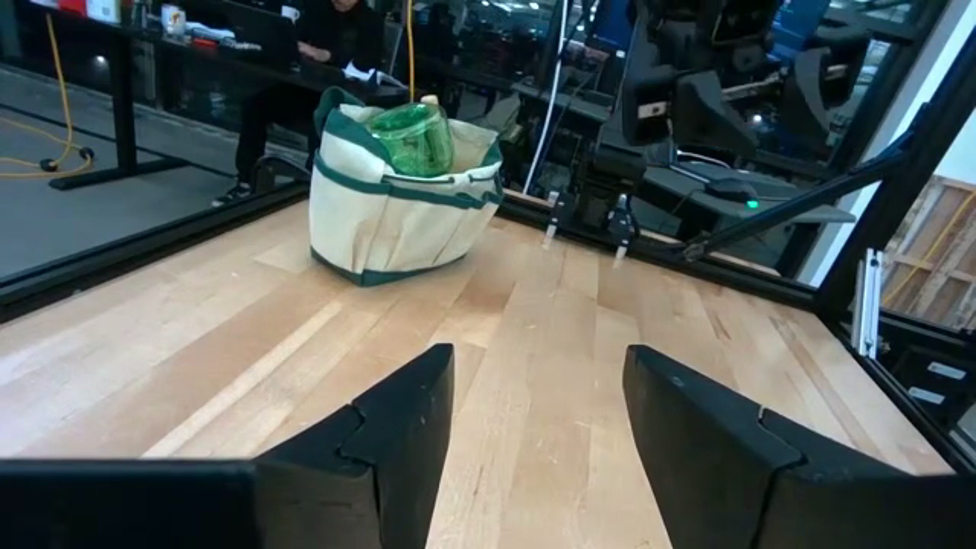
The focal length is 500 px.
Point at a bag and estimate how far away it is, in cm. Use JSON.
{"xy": [398, 223], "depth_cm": 44.8}
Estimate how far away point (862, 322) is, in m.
0.645
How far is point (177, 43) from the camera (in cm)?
200.6
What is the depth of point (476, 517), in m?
0.270
